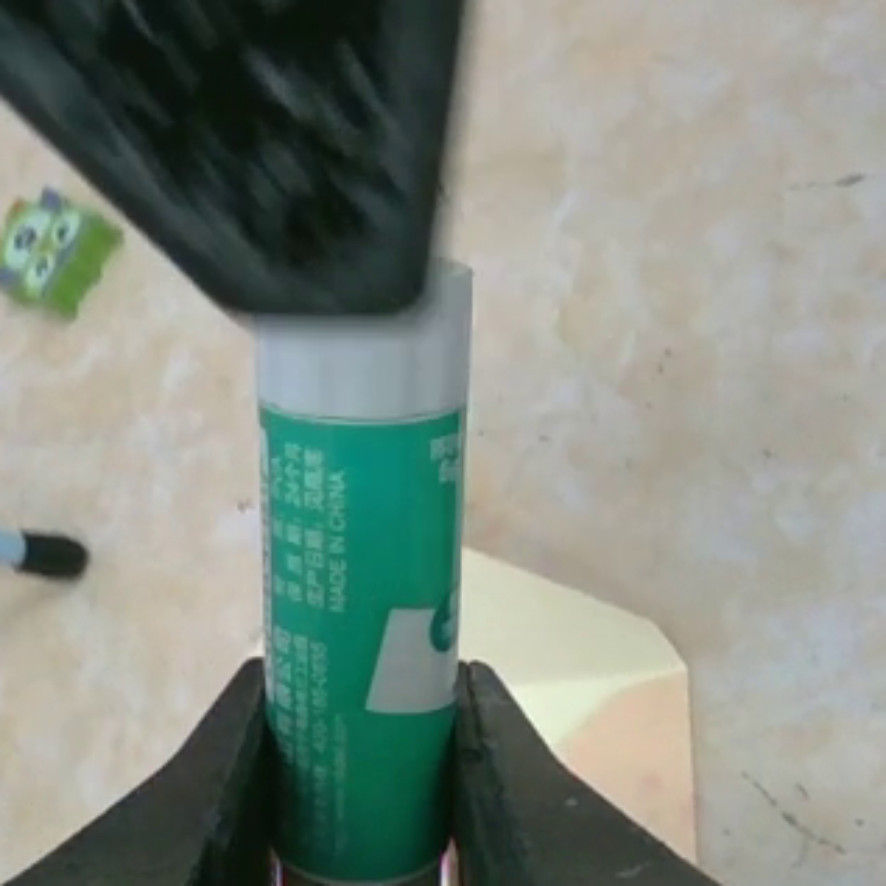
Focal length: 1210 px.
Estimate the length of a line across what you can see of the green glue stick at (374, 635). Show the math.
Real size ≈ 1.8 cm
Edge pixels: (266, 635), (454, 635)
Apparent size = 454 - 266 = 188 px
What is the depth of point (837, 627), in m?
0.327
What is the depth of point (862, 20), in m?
0.390
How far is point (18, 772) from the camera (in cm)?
47.5
